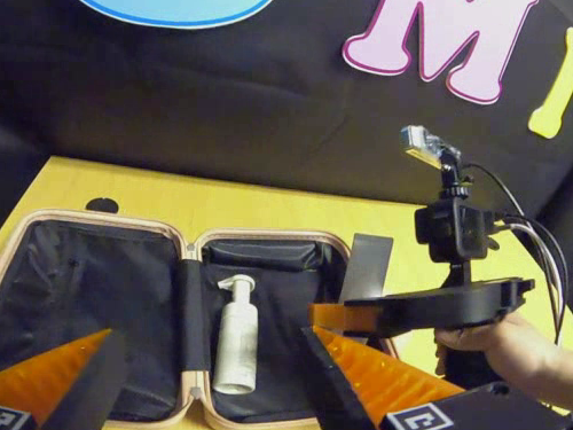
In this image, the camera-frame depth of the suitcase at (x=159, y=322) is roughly 15 inches.
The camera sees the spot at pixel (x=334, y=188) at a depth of 28 inches.
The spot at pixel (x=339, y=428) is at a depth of 4 inches.
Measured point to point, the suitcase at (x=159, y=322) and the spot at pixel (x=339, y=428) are 13 inches apart.
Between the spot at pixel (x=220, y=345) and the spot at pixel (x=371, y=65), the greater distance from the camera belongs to the spot at pixel (x=371, y=65).
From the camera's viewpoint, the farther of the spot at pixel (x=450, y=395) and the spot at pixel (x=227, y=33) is the spot at pixel (x=227, y=33).
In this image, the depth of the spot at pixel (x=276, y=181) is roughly 27 inches.
